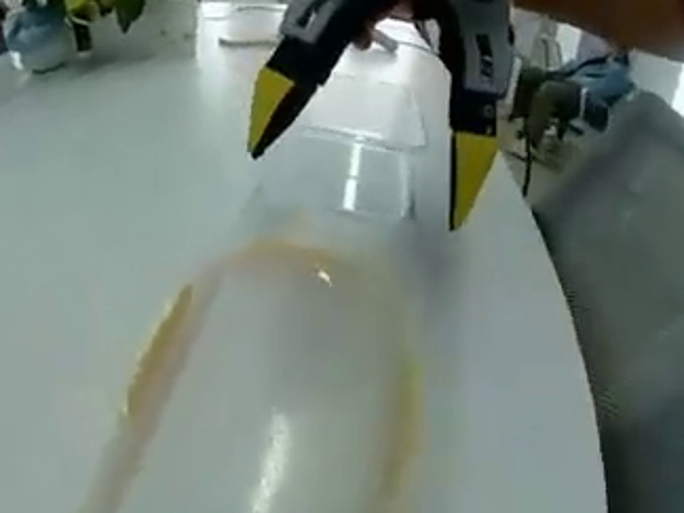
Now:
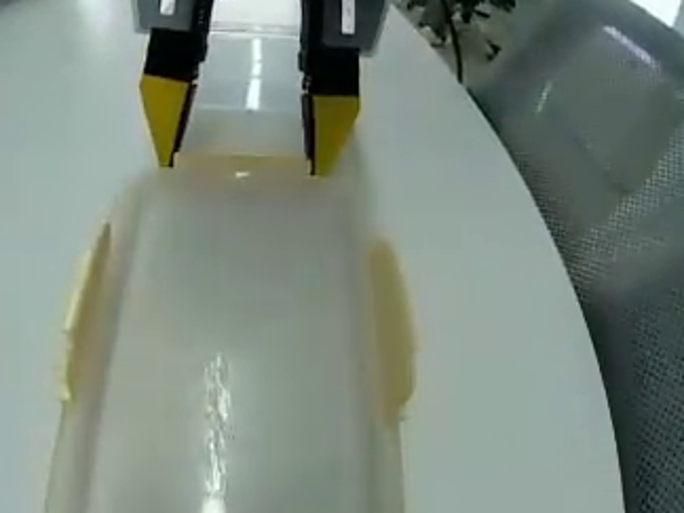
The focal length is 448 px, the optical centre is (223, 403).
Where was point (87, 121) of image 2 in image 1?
[190, 193]
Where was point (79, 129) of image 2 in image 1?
[182, 199]
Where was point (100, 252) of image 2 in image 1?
[180, 304]
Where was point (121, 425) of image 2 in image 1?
[167, 446]
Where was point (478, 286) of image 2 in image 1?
[498, 388]
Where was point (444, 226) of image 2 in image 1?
[478, 333]
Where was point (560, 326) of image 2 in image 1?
[571, 433]
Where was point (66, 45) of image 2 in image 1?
[182, 116]
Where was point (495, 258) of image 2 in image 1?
[520, 366]
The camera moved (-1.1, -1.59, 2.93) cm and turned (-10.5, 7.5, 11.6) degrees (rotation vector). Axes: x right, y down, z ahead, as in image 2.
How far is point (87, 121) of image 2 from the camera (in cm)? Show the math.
Match in image 1: (190, 193)
Lens distortion: too large to triangulate
Depth: about 22.2 cm
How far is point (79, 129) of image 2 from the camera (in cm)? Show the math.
Match in image 1: (182, 199)
Lens distortion: too large to triangulate
Depth: about 21.9 cm
